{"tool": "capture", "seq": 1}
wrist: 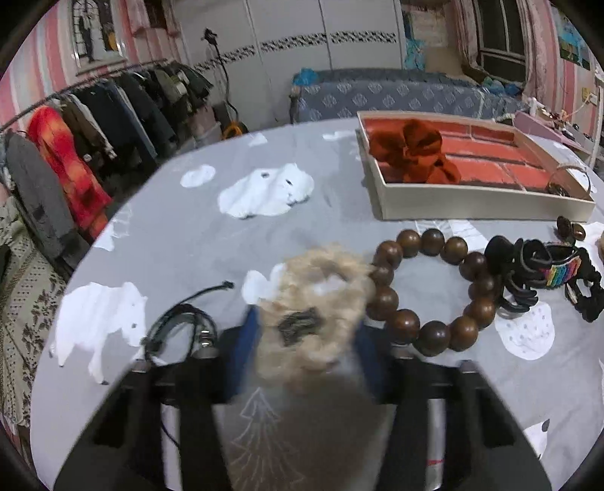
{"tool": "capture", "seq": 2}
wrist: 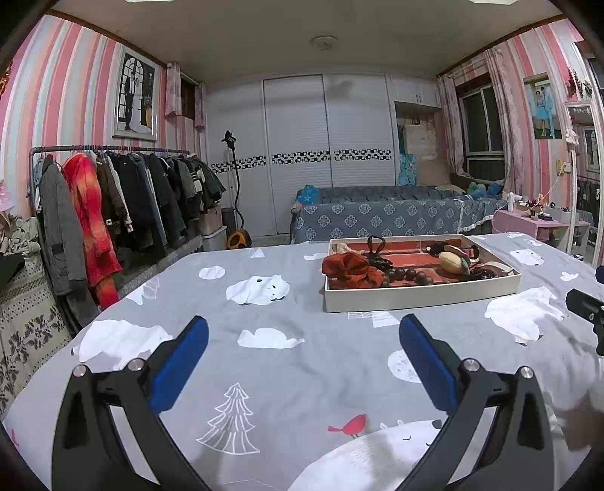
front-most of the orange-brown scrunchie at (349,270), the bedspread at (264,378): The bedspread
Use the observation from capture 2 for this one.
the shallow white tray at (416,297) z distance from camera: 28.2 centimetres
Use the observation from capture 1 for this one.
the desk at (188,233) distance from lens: 21.8 centimetres
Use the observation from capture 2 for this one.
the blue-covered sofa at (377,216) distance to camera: 151.1 centimetres
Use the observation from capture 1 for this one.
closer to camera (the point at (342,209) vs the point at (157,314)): The point at (157,314)
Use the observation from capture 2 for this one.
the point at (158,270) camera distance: 161.6 centimetres
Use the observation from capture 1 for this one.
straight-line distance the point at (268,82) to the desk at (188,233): 326.7 centimetres
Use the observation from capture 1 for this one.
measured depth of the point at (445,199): 16.0 centimetres
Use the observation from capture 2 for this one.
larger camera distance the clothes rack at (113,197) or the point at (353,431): The clothes rack at (113,197)
